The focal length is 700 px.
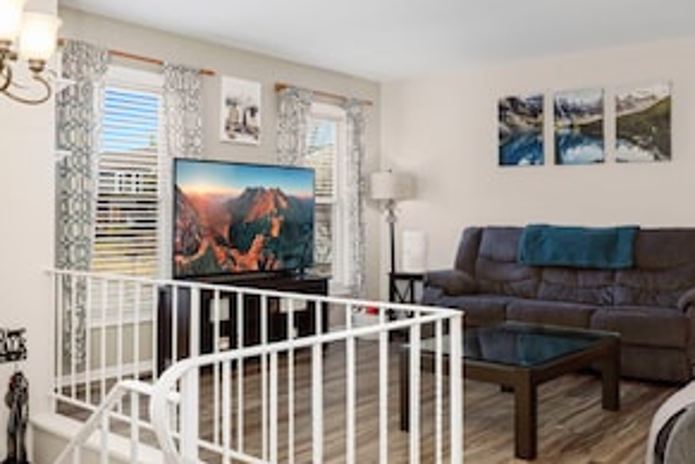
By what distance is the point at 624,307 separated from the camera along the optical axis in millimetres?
5479

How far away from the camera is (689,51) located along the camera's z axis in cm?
586

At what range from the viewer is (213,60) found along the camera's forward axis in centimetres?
575

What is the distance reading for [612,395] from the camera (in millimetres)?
4394

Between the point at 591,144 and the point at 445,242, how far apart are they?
5.63 ft

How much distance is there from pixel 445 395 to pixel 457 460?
216cm

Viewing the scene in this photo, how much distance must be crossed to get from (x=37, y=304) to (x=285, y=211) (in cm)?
268

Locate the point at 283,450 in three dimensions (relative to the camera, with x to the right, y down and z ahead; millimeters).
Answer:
(-342, 1137, 3630)

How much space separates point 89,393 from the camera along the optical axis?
4056mm

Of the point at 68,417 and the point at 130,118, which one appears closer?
the point at 68,417

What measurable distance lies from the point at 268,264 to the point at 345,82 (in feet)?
7.23

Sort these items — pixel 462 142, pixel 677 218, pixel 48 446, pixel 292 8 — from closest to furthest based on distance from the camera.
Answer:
pixel 48 446 → pixel 292 8 → pixel 677 218 → pixel 462 142

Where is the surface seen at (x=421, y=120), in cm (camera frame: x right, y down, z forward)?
(76, -116, 738)

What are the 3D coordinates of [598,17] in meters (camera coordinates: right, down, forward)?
(1.81, -1.55, 5.19)

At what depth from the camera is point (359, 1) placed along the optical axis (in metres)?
4.68

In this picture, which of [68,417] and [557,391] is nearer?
[68,417]

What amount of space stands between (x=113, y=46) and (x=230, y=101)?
3.72 feet

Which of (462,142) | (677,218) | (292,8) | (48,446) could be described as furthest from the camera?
(462,142)

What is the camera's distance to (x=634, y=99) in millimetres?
6110

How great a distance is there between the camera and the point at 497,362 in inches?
144

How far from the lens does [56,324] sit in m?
3.99

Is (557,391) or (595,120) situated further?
(595,120)

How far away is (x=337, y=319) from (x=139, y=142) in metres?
2.76
